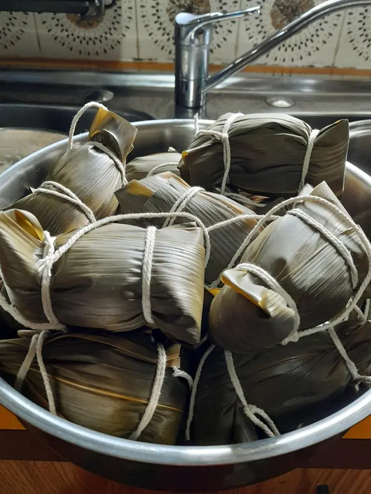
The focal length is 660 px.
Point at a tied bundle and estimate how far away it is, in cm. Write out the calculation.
Location: (266, 154)
Edge pixels: (182, 156), (345, 154)
Size in pixels = sqrt((345 - 182)^2 + (156 - 154)^2) = 163 px
Actual size ≈ 17.0 cm
Distance = focal length * actual size / size in pixels = 660 * 17.0 / 163 = 68.8 cm
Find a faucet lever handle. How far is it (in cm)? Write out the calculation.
Location: (210, 18)
Edge pixels: (176, 23), (259, 10)
Size in pixels = sqrt((259 - 176)^2 + (23 - 10)^2) = 84 px
Actual size ≈ 10.9 cm
Distance = focal length * actual size / size in pixels = 660 * 10.9 / 84 = 85.6 cm
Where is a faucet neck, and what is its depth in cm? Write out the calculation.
Location: (192, 63)
Edge pixels: (189, 107), (194, 16)
Size in pixels = sqrt((194 - 189)^2 + (107 - 16)^2) = 91 px
Actual size ≈ 12.7 cm
Distance = focal length * actual size / size in pixels = 660 * 12.7 / 91 = 92.1 cm
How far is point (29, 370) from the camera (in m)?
0.58
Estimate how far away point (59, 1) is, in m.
0.89
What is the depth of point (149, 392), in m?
0.58
